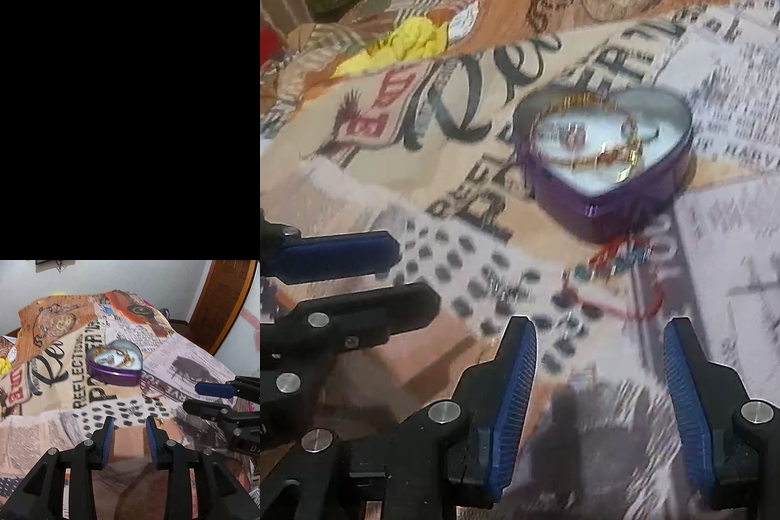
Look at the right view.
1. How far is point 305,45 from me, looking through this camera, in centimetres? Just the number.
87.4
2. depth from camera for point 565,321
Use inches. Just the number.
7.2
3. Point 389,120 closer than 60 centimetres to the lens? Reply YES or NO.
YES
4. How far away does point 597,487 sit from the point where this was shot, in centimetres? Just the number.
13.0
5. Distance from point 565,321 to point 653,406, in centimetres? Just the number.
5.3
